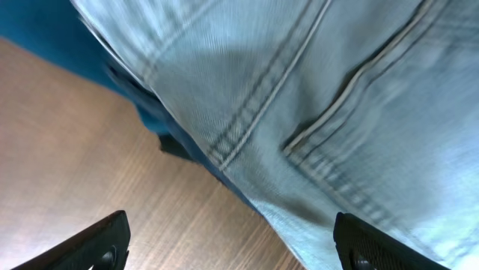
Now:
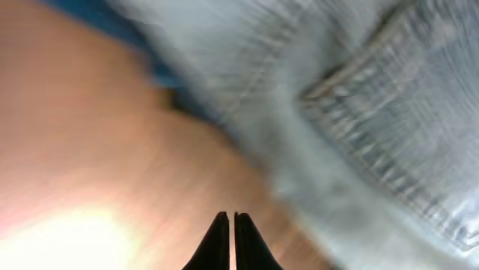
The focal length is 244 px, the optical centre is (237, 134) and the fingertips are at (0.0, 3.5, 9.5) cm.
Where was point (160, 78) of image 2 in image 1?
[157, 124]
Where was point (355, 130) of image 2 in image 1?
[333, 172]
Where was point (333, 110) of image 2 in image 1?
[311, 156]
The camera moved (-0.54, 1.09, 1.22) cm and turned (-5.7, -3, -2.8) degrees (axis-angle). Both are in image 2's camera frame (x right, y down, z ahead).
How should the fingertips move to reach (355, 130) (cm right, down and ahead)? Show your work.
Same point in image 1: (333, 172)
Lens distortion: small
Without the rotation = (333, 172) rotated by (5.7, 3, 2.8) degrees = (345, 153)
Disparity in y = 153 − 130 = 23 px
Pixels from centre = 153 − 134 = 19 px
Depth = (focal length × move down − pixels from centre × move ahead) ÷ disparity = (244 × 1.09 − 19 × 1.22) ÷ 23 = (265.96 − 23.18) ÷ 23 = 242.78 ÷ 23 = 10.6 cm
Right of the camera = (x − centre x) × depth ÷ focal length = (355 − 237) × 10.6 ÷ 244 = 5.1 cm
Down from the camera = (y − centre y) × depth ÷ focal length = (130 − 134) × 10.6 ÷ 244 = -0.2 cm
From the fingertips = (right, down, depth) − fingertips = (5.1, -0.2, 10.6) − (0.0, 3.5, 9.5) = (5.1, -3.7, 1.1) cm
Would closing now pinch that exact spot? no
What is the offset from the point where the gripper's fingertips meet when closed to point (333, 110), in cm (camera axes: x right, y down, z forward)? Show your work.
Same point in image 1: (311, 156)
Lens distortion: small
Without the rotation = (311, 156) rotated by (5.7, 3, 2.8) degrees = (324, 136)
Disparity in y = 136 − 110 = 26 px
Pixels from centre = 136 − 134 = 2 px
Depth = (focal length × move down − pixels from centre × move ahead) ÷ disparity = (244 × 1.09 − 2 × 1.22) ÷ 26 = (265.96 − 2.44) ÷ 26 = 263.52 ÷ 26 = 10.1 cm
Right of the camera = (x − centre x) × depth ÷ focal length = (333 − 237) × 10.1 ÷ 244 = 4.0 cm
Down from the camera = (y − centre y) × depth ÷ focal length = (110 − 134) × 10.1 ÷ 244 = -1.0 cm
From the fingertips = (right, down, depth) − fingertips = (4.0, -1.0, 10.1) − (0.0, 3.5, 9.5) = (4.0, -4.5, 0.6) cm
Would closing now pinch that exact spot? no
